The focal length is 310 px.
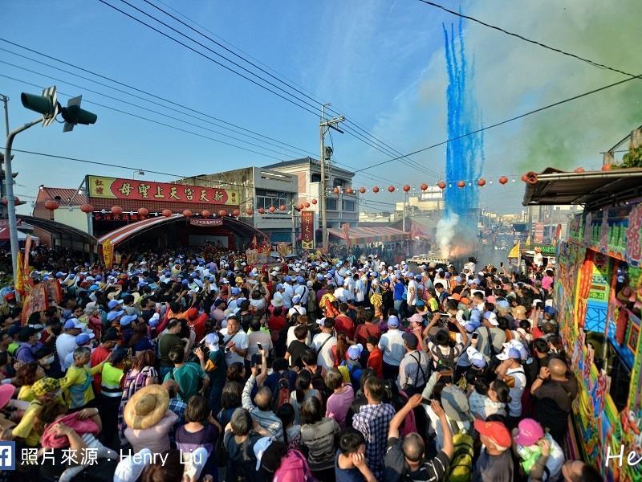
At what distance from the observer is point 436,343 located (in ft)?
14.1

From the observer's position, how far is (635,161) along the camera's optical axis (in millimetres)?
9942

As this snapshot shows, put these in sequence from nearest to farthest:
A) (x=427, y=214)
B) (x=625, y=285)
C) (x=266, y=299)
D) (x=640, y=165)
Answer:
(x=625, y=285)
(x=266, y=299)
(x=640, y=165)
(x=427, y=214)

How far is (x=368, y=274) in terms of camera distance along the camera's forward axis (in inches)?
404

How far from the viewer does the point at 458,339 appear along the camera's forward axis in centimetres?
501

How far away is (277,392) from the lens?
3684 millimetres

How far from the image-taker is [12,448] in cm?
295

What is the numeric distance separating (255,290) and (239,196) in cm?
2079

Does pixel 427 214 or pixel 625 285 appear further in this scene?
pixel 427 214

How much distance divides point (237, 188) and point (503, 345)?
25806 millimetres

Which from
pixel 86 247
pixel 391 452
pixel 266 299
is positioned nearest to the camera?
pixel 391 452

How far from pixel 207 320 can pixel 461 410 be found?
4.86 m

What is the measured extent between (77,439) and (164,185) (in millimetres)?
21513

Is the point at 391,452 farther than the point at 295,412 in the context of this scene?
No

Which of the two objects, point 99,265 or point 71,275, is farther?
point 99,265

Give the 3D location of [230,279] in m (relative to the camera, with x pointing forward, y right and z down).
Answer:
(10.30, -2.89, 1.26)

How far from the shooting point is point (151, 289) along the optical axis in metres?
8.28

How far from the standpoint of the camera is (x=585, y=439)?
11.2 feet

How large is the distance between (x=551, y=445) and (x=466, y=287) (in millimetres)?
5926

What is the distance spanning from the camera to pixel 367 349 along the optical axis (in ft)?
15.9

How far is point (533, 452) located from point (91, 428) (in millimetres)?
3914

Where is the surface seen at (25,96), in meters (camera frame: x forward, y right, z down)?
(5.20, -4.67, -2.28)

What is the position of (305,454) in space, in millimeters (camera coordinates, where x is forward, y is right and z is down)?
(3021, -143, 2043)
